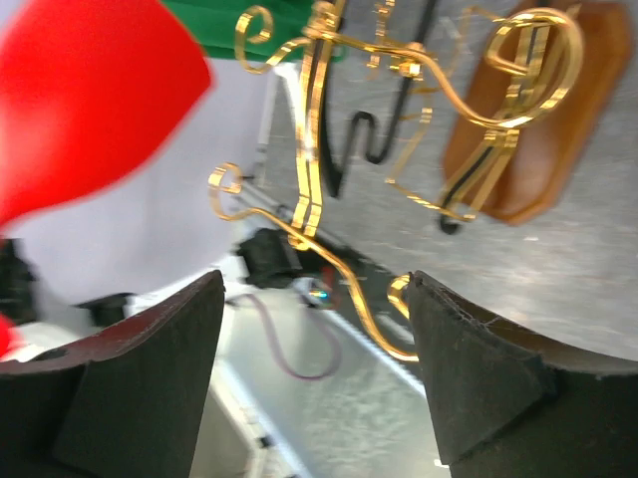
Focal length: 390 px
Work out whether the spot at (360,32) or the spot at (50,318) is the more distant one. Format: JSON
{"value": "spot at (360,32)"}

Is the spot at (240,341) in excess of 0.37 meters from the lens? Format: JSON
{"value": true}

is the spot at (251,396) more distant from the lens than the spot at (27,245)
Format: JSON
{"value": true}

